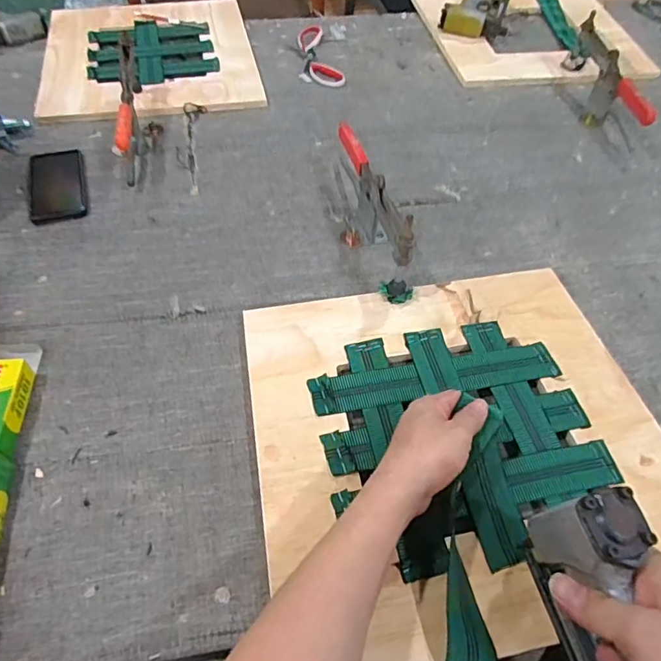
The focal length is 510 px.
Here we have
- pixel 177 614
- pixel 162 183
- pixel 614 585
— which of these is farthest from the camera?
pixel 162 183

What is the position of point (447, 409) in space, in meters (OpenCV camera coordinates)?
(0.111, 0.075, 0.483)

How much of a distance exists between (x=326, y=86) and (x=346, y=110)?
9.7 centimetres

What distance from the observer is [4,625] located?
1.401 ft

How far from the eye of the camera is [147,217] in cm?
73.1

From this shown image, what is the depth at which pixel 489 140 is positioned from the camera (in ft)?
2.856

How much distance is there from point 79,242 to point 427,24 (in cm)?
90.7

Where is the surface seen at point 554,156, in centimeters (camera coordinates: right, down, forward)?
(37.2, -29.0, 84.5)

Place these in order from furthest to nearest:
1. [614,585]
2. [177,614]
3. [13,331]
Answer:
[13,331]
[177,614]
[614,585]

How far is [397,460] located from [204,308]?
330 millimetres

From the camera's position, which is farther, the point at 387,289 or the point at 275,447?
the point at 387,289

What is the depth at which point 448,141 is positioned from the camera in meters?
0.867

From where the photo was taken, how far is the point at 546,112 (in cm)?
93.2

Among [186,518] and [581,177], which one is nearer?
[186,518]

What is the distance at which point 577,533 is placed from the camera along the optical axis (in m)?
0.360

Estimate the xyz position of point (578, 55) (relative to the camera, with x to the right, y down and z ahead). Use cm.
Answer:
(49.2, -54.7, 100.9)

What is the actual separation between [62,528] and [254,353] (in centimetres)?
25.5

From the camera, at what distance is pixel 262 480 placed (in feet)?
1.633

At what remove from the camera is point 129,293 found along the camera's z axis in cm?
64.7

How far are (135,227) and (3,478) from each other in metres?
0.374

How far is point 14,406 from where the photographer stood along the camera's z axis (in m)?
0.524

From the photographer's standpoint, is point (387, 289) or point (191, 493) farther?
point (387, 289)

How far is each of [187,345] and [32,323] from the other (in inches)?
7.77
